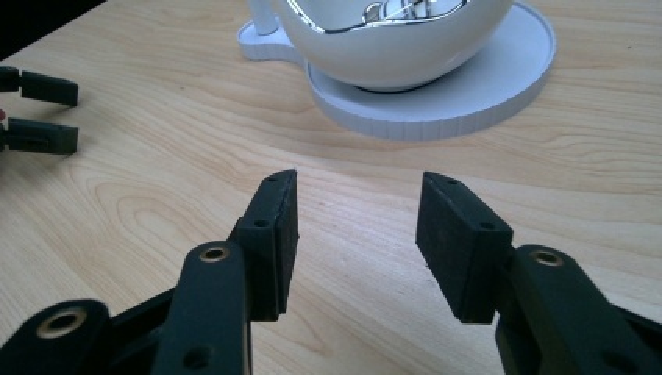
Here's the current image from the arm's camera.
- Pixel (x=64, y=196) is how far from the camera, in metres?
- Around 0.242 m.
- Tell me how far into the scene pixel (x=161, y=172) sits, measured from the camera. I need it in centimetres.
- Approximately 23.5 cm.
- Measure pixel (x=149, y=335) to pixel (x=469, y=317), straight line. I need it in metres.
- It's about 0.069 m.
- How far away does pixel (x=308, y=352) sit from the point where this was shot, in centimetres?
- Roughly 14.2 cm.
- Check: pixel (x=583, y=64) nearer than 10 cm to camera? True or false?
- false
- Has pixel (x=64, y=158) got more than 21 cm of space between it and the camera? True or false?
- true
